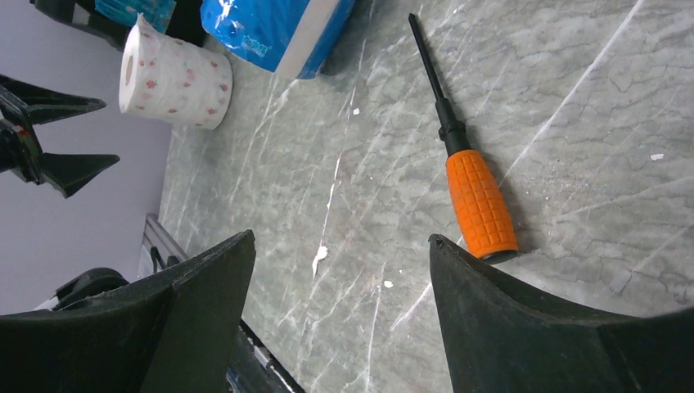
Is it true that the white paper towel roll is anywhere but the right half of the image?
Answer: yes
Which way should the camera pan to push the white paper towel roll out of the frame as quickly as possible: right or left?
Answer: right
